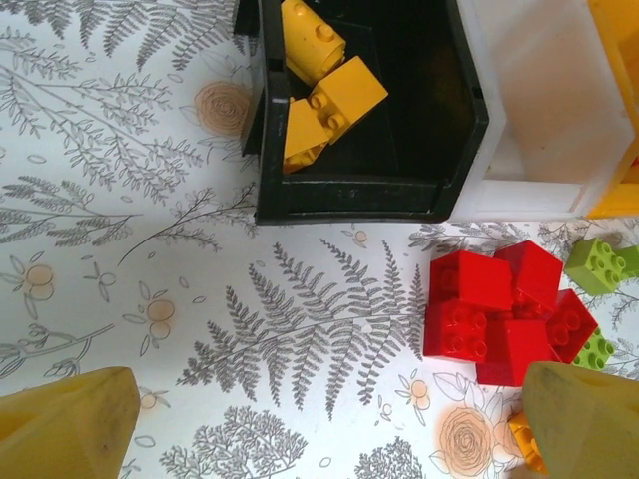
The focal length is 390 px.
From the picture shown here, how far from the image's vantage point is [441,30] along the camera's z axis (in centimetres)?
22.4

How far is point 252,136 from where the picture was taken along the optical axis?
0.213 m

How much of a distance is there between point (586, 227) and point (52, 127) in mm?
391

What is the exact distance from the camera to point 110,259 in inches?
7.78

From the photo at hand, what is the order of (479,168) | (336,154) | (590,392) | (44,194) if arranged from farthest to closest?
(336,154)
(479,168)
(44,194)
(590,392)

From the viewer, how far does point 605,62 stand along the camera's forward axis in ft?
0.865

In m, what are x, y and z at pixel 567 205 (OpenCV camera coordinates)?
(0.173, -0.025, 0.272)

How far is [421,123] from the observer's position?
24.4cm

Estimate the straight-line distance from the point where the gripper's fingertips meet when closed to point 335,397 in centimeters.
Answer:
13.4

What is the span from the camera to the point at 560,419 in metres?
0.081

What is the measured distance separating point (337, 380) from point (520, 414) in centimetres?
12.8

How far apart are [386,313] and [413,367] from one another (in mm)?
36

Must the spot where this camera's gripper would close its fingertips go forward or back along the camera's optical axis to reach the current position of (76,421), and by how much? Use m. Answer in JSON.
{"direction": "back", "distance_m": 0.021}

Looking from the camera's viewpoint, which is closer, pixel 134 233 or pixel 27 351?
pixel 27 351

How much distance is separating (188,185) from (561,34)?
291 mm

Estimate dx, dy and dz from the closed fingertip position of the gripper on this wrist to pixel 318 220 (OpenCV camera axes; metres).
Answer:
(-0.004, -0.045, 0.115)

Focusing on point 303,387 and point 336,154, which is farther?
point 336,154

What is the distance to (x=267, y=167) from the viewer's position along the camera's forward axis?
0.601 feet

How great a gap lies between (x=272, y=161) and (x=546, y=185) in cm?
18.9

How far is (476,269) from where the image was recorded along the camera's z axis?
235 millimetres

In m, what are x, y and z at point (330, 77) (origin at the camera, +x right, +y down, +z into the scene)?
(0.005, -0.097, 0.232)

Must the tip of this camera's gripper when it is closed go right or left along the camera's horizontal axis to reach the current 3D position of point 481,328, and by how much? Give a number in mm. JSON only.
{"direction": "right", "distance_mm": 94}

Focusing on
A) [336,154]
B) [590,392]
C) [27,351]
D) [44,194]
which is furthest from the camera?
[336,154]

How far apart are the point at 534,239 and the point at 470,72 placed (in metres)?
0.154

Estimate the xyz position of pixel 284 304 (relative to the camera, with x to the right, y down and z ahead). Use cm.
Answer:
(-2.2, 3.7, 22.1)

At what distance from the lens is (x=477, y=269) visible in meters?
0.235

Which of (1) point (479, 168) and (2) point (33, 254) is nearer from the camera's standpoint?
(2) point (33, 254)
